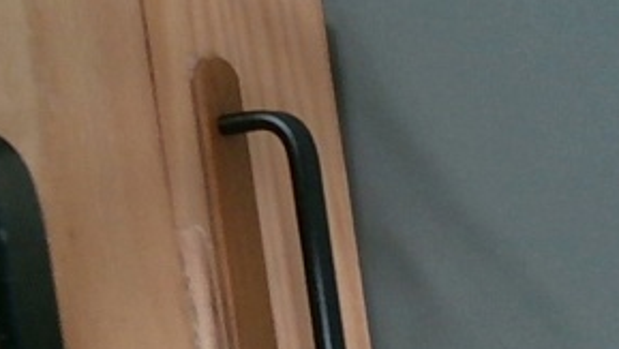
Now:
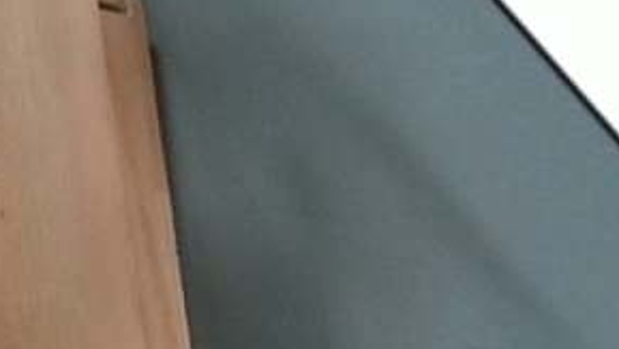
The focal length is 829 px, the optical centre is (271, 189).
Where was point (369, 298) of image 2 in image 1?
[561, 278]
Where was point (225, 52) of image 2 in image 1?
[408, 30]
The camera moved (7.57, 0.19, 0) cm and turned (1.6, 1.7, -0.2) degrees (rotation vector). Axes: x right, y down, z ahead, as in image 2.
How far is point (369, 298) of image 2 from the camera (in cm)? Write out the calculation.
Match in image 1: (561, 278)
Lens distortion: small
Corrected for the turn = (561, 278) rotated by (-1.6, -1.7, 0.2) degrees = (534, 301)
Shift in x = 534 − 369 = 165 px
Pixels from centre = 534 − 271 = 263 px
Depth = (focal length × move right − pixels from centre × move ahead) ÷ shift = (829 × 7.57 − 263 × 0) ÷ 165 = (6275.53 − 0) ÷ 165 = 6275.53 ÷ 165 = 38.0 cm
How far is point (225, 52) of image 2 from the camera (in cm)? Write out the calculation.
Match in image 1: (408, 30)
Lens distortion: small
Corrected for the turn = (408, 30) rotated by (-1.6, -1.7, 0.2) degrees = (383, 55)
Shift in x = 383 − 225 = 158 px
Pixels from centre = 383 − 271 = 112 px
Depth = (focal length × move right − pixels from centre × move ahead) ÷ shift = (829 × 7.57 − 112 × 0) ÷ 158 = (6275.53 − 0) ÷ 158 = 6275.53 ÷ 158 = 39.7 cm
